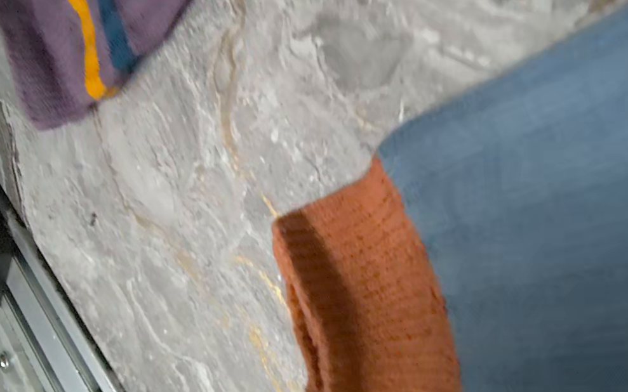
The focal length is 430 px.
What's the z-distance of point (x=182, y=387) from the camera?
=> ~0.166m
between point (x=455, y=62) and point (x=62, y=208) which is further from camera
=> Point (x=62, y=208)
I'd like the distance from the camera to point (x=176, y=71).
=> ~0.167m
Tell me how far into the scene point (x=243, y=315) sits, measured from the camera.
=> ~0.147m
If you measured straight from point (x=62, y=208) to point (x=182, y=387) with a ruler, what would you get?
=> ~0.114m
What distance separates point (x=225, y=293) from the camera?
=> ~0.153m
